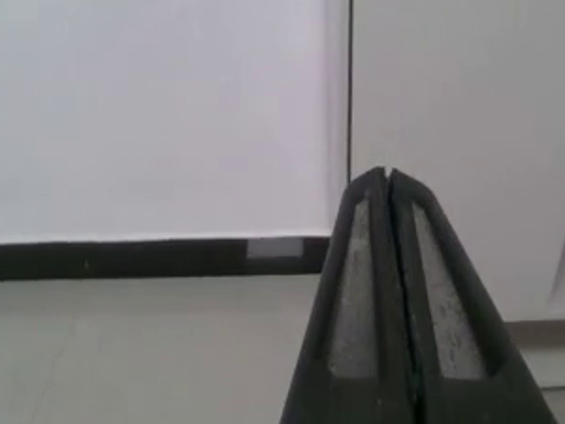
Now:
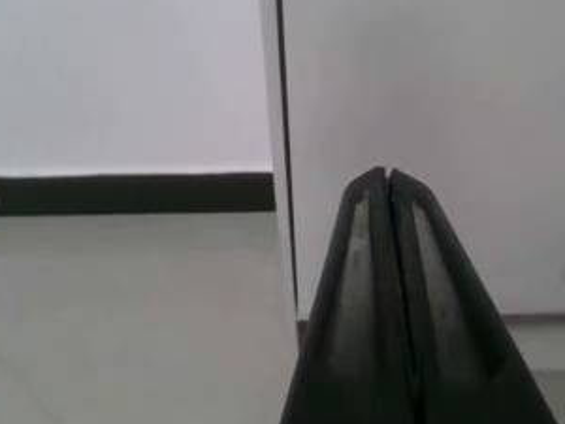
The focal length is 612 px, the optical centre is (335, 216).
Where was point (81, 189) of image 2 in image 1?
[161, 251]
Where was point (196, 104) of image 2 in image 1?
[261, 177]
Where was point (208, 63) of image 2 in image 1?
[273, 143]
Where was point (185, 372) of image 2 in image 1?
[251, 394]
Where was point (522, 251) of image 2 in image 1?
[525, 258]
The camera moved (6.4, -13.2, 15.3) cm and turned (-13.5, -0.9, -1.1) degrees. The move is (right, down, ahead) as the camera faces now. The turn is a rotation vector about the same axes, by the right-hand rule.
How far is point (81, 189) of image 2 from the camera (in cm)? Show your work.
Same point in image 1: (161, 251)
Lens distortion: small
Without the rotation = (161, 251) rotated by (13.5, 0.9, 1.1) degrees = (170, 102)
Shift in x = 170 - 81 = 89 px
Pixels from centre = 170 - 335 = -165 px
Depth = (focal length * move right - pixels from centre * move ahead) / shift = (612 * 6.4 - (-165) * 15.3) / 89 = (3916.8 - (-2524.5)) / 89 = 6441.3 / 89 = 72.4 cm
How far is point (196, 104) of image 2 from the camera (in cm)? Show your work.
Same point in image 1: (261, 177)
Lens distortion: small
Without the rotation = (261, 177) rotated by (13.5, 0.9, 1.1) degrees = (270, 26)
Shift in y = 26 - 104 = -78 px
Pixels from centre = 26 - 216 = -190 px
Depth = (focal length * move down - pixels from centre * move ahead) / shift = (612 * (-13.2) - (-190) * 15.3) / (-78) = (-8078.4 - (-2907)) / (-78) = -5171.4 / (-78) = 66.3 cm
